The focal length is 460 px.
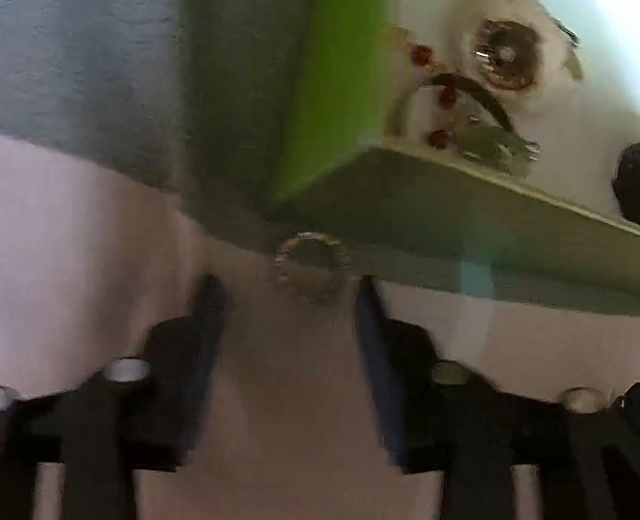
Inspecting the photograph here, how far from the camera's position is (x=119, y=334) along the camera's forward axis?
0.115 meters

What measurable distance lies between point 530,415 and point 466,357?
78 mm

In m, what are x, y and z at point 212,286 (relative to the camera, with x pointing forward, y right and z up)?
(0.112, -0.027, -0.007)

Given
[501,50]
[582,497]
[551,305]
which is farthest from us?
[551,305]

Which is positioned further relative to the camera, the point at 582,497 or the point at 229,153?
the point at 229,153

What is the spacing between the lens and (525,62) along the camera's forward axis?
0.139 m

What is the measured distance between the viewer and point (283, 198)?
10.9 centimetres

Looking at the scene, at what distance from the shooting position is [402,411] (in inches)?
3.18

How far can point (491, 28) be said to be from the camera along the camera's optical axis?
0.139 m

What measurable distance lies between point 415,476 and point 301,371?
6.0cm

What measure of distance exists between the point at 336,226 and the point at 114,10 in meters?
0.097

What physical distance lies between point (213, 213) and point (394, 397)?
0.237ft

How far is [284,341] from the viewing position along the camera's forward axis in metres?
0.131

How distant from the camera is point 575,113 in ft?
0.619

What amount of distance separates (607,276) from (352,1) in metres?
0.142

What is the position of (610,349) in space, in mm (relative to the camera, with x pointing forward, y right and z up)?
(187, 140, -50)

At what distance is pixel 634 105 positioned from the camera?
215 mm

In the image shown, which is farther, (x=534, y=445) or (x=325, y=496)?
(x=325, y=496)

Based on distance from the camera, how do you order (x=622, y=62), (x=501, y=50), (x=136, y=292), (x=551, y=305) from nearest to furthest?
(x=136, y=292) < (x=501, y=50) < (x=551, y=305) < (x=622, y=62)

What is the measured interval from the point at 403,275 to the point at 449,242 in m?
0.025

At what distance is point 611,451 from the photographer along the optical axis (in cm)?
6.4

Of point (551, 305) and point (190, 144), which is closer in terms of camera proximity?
point (190, 144)

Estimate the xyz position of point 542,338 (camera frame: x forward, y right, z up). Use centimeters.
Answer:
(16.8, 9.0, -3.5)
